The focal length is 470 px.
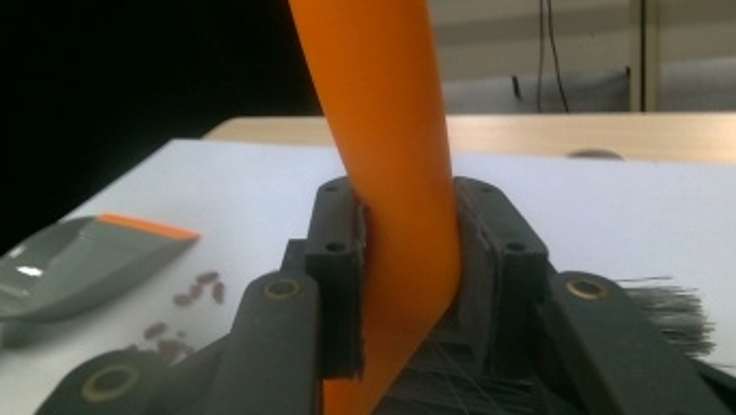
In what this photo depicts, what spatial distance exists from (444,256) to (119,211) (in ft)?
1.734

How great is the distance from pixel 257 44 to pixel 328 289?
4.619ft

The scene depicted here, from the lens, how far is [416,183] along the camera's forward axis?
8.4 centimetres

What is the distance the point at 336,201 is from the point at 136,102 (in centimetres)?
117.8

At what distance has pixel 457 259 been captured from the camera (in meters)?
0.093

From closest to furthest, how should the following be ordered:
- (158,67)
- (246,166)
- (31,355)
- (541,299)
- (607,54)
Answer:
(541,299), (31,355), (246,166), (158,67), (607,54)

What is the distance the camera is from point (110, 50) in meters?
1.049

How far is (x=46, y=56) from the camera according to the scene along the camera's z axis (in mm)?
934

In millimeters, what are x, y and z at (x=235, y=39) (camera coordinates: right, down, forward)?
(-380, -483, 1317)

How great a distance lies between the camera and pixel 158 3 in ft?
3.789

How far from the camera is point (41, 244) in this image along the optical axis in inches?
18.55

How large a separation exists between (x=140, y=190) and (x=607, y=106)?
4.952 ft

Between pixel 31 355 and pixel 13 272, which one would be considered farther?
pixel 13 272

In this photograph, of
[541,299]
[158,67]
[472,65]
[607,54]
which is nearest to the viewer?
[541,299]

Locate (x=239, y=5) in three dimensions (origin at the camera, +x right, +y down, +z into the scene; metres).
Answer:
(-0.367, -0.581, 1.309)

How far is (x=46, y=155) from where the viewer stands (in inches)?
36.43

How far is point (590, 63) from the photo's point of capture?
1328 mm

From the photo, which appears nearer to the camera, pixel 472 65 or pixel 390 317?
pixel 390 317

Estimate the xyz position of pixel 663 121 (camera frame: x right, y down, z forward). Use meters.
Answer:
(0.246, -0.072, 0.386)

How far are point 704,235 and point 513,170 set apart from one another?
5.23 inches

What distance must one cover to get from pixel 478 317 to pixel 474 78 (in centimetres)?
157.2

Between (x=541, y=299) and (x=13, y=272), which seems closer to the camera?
(x=541, y=299)

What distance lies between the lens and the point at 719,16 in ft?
3.670
